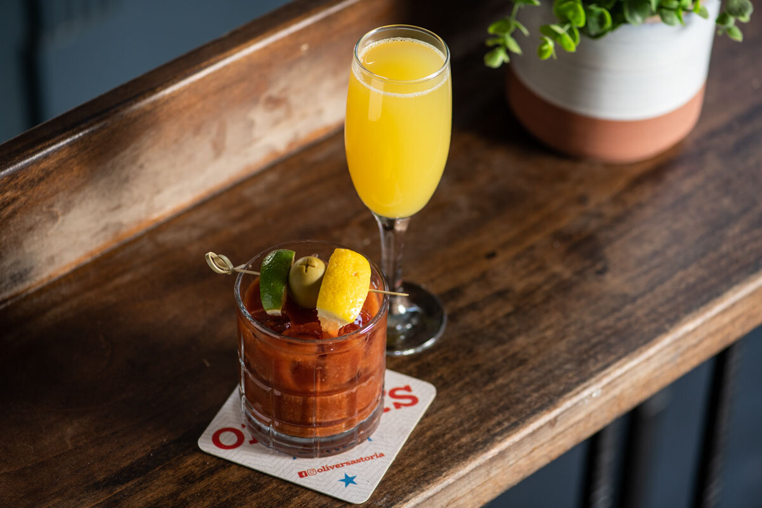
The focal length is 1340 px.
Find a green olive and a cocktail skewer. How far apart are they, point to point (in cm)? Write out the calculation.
Green olive: pixel (306, 281), depth ≈ 72.1 cm
Cocktail skewer: pixel (229, 268), depth ≈ 73.8 cm
Offset across the image ≈ 4.4 cm
Depth offset = 73.8 - 72.1 = 1.7 cm
Distance = √(offset across the image² + depth offset²) = √(4.4² + 1.7²) = 4.7 cm
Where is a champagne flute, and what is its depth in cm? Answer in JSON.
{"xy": [399, 157], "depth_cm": 77.9}
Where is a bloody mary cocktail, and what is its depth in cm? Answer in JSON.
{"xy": [309, 367], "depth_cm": 72.0}
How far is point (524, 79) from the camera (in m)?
0.968
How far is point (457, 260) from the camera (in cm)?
89.7
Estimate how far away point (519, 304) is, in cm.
86.4
